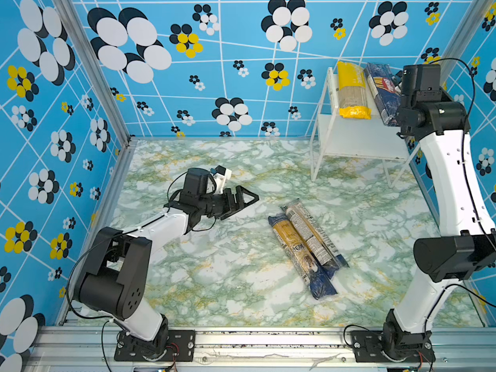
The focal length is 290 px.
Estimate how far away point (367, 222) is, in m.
0.985
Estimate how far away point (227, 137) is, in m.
1.268
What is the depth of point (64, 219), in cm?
87.7
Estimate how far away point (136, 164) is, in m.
1.142
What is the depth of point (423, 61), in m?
0.990
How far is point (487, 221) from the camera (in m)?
0.462
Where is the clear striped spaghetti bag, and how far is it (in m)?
(328, 255), 0.874 m
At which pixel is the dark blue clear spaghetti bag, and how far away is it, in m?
(320, 284), 0.817 m
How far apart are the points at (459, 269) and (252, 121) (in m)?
0.869
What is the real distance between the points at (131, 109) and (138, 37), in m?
0.313
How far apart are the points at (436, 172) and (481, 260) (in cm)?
15.7
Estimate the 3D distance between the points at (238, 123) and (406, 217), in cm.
71.4
